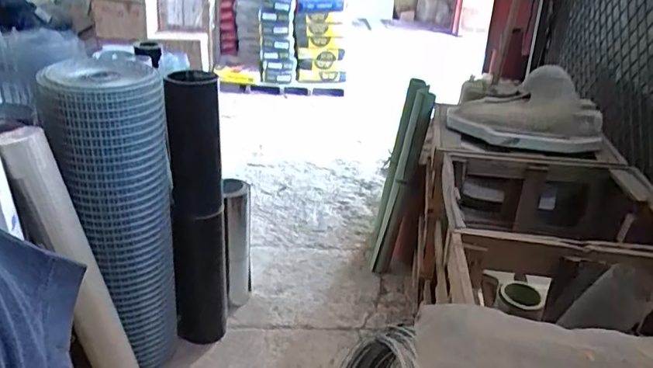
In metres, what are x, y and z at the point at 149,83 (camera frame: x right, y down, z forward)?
(-0.543, -0.308, 1.604)

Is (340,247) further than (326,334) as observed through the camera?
Yes

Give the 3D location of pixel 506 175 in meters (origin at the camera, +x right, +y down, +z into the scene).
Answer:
(0.600, -0.030, 1.751)

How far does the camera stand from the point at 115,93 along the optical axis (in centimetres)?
147.2

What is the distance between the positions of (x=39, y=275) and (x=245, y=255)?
2.030m

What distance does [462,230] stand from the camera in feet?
4.156

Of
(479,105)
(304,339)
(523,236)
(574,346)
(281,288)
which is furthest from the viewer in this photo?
(281,288)

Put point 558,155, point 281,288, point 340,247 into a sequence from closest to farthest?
point 558,155, point 281,288, point 340,247

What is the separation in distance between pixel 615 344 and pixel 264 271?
78.36 inches

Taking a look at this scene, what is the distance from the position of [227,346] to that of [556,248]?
1.290m

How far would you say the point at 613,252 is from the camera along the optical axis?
1.217 m

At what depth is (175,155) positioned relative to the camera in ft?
5.826

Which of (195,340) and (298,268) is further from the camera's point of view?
(298,268)

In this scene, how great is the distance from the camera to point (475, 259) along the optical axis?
50.79 inches

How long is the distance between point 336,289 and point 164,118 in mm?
1114

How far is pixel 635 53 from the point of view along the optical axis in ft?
6.413

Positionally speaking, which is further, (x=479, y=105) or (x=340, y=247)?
(x=340, y=247)

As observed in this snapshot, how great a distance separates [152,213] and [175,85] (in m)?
0.401

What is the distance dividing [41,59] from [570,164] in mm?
1819

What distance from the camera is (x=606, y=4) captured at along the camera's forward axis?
84.15 inches

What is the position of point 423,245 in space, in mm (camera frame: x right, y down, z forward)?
(366, 232, 1969)

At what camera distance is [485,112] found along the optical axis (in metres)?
1.877

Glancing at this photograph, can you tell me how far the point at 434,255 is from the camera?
75.13 inches
